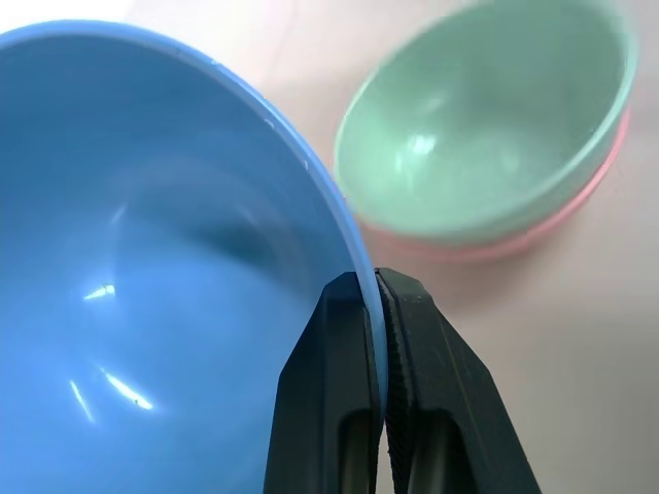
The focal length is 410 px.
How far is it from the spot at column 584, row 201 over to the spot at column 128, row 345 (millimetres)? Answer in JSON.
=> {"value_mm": 209}
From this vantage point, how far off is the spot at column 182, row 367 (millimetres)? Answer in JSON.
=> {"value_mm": 134}
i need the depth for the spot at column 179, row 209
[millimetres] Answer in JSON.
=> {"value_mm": 129}
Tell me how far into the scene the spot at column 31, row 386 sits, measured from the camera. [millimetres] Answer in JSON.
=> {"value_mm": 133}
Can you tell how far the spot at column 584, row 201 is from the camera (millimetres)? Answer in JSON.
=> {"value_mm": 195}
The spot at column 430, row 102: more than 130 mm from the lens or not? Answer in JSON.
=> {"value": true}
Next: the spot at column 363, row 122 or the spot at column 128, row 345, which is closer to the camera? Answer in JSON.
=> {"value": "spot at column 128, row 345"}
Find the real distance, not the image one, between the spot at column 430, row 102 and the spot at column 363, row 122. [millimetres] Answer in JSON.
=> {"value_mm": 46}
